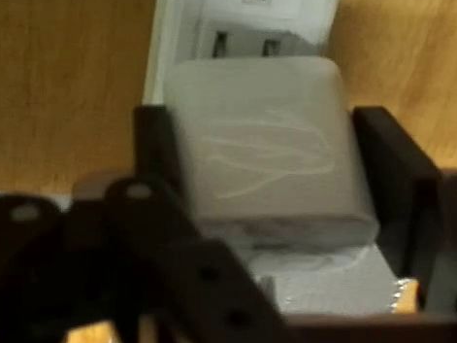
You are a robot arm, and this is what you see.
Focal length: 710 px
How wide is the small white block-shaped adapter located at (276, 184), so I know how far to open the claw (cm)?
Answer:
That'd be about 3.9 cm.
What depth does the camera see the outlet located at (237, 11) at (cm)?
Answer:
The camera is 17.8 cm from the outlet located at (237, 11).
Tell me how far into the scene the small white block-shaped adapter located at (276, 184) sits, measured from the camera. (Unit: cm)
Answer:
That's 15.0 cm.
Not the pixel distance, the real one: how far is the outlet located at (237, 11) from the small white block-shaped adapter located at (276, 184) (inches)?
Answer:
1.9 in or so.
